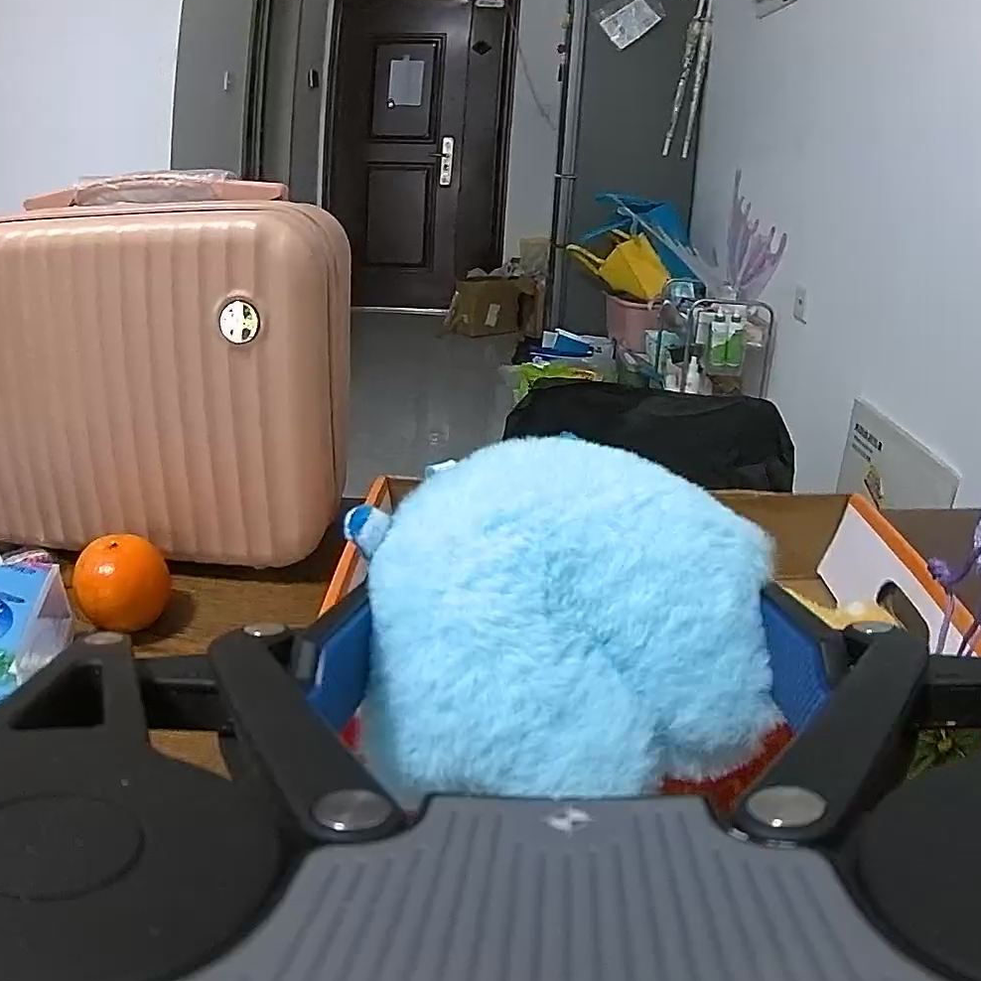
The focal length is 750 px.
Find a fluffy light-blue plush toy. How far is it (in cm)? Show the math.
Pixel: (567, 612)
Edge pixels: (370, 624), (762, 611)
Size in pixels = √((762 − 370)² + (624 − 611)²) = 392 px
True size ≈ 7.1 cm
Distance from the camera = focal length × true size ÷ size in pixels = 750 × 7.1 ÷ 392 = 13.6 cm
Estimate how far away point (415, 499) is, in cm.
14.3
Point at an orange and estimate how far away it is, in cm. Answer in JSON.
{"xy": [120, 582], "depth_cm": 36.3}
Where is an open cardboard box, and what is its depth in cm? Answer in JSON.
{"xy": [865, 552], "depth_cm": 46.0}
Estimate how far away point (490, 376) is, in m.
3.570
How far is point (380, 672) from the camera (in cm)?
11.9
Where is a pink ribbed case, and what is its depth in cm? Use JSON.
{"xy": [140, 383], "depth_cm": 39.7}
